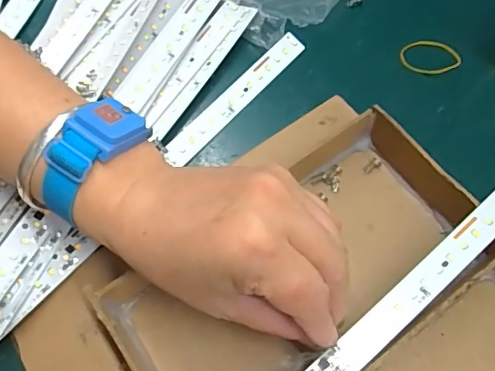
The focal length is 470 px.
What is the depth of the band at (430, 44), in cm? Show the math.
Opposite edges: (399, 57), (461, 57)
Physical size ≈ 4.7 cm
Size in the image = 461 − 399 = 62 px
Distance from the camera = focal length × physical size / size in the image = 470 × 4.7 / 62 = 35.6 cm
